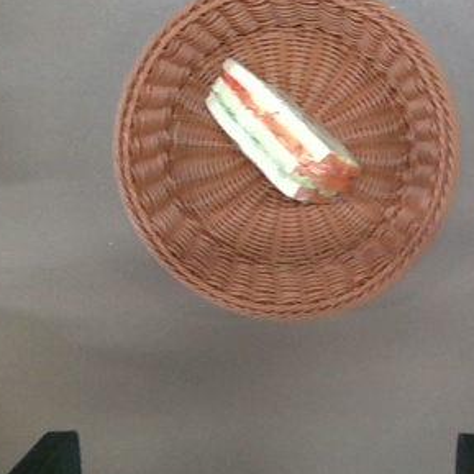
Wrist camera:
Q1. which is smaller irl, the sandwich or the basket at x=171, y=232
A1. The sandwich

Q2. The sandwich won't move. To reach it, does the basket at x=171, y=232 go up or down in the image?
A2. Up

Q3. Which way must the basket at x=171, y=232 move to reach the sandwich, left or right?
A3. Right

